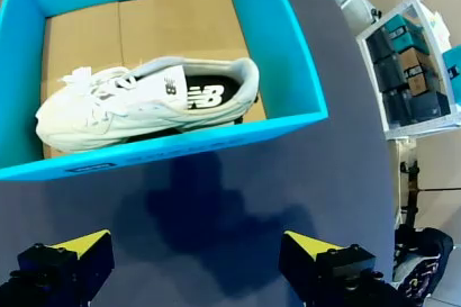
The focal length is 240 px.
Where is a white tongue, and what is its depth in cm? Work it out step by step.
Location: (165, 86)
Edges: (136, 87), (186, 87)
Apparent size = 186 - 136 = 50 px
True size ≈ 5.4 cm
Depth = focal length * true size / apparent size = 240 * 5.4 / 50 = 25.9 cm
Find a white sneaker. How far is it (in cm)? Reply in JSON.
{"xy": [106, 108], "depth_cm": 23.8}
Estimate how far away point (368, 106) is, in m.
0.418
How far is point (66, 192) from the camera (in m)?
0.309
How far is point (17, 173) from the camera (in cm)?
17.5
